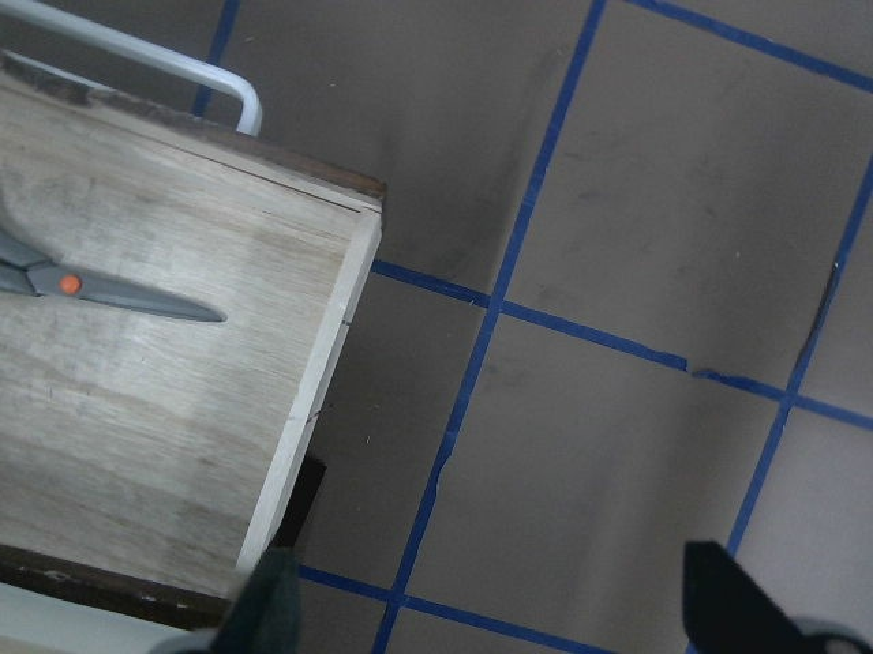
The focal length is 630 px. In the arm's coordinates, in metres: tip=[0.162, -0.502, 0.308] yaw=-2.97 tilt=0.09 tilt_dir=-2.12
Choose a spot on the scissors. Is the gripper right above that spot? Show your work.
Scissors: at (29, 273)
Spot straight below the gripper: (435, 390)
Error right in the image ≈ -0.220 m
Error up in the image ≈ 0.086 m
Image right, in the arm's axes = (cos(yaw), sin(yaw)) = (cos(-2.97), sin(-2.97)) = (-0.985, -0.171)
Image up, in the arm's axes = (-sin(yaw), cos(yaw)) = (0.171, -0.985)
Move = error right × image right + error up × image up = -0.220 × (-0.985, -0.171) + 0.086 × (0.171, -0.985) = (0.231, -0.047) m
Goal = tip + move = (0.162, -0.502) + (0.231, -0.047) = (0.393, -0.549) m
Distance to move = √(0.231² + (-0.047)²) = 0.236 m
Lined up (within 0.02 m)? 0.236 ≥ 0.02, so no
